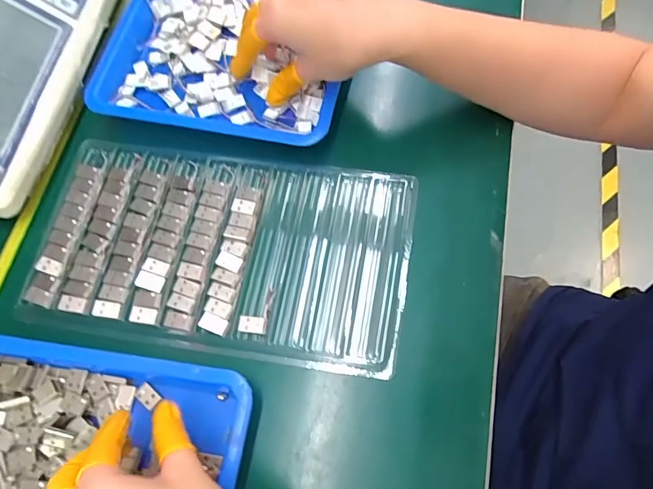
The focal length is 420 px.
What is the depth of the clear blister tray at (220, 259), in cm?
33.8
